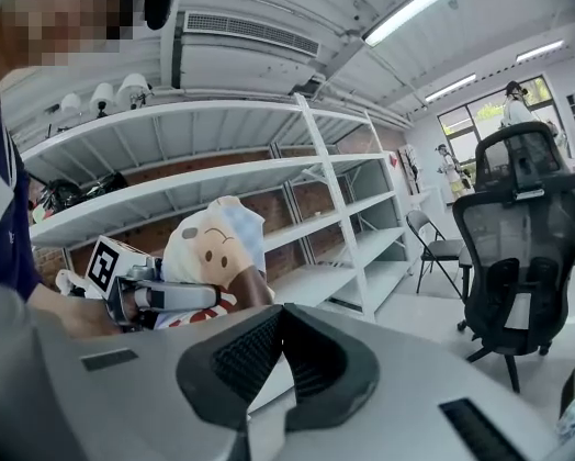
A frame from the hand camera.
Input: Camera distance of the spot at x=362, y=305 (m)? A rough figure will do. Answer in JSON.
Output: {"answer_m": 1.2}
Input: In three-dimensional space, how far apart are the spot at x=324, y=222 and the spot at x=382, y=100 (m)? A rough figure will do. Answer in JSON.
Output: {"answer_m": 3.6}
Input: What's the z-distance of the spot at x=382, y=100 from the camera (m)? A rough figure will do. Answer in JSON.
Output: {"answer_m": 2.6}
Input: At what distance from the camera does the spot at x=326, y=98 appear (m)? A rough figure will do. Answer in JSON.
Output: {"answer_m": 1.8}
